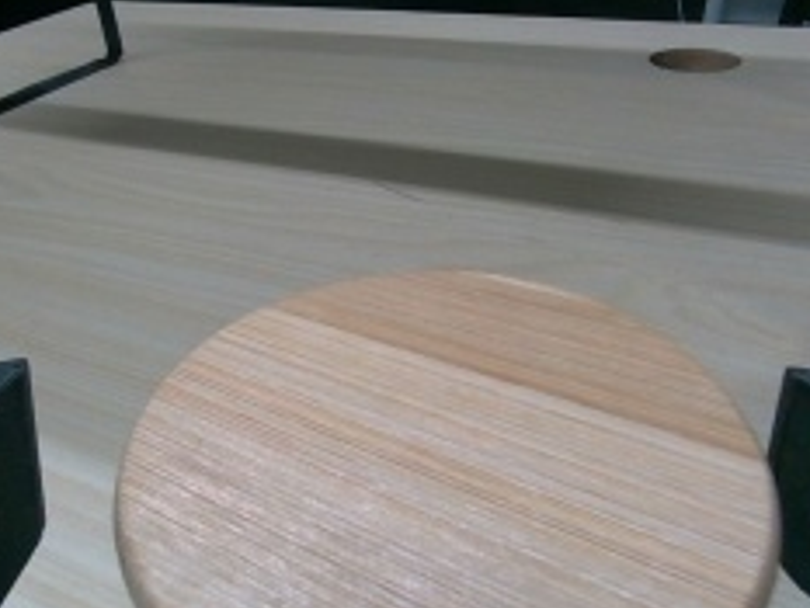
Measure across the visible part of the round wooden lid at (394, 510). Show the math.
Physical size ≈ 6.3 cm
Endpoints: (116, 510), (773, 510)
Size in the image = 773 − 116 = 657 px
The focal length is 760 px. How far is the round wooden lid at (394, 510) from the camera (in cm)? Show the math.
Depth = focal length × physical size / size in the image = 760 × 6.3 / 657 = 7.3 cm
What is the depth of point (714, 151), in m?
0.337
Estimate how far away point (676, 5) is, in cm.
202.5
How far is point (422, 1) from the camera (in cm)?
183.1
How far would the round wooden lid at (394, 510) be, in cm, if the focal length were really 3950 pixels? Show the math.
Depth = focal length × physical size / size in the image = 3950 × 6.3 / 657 = 37.9 cm
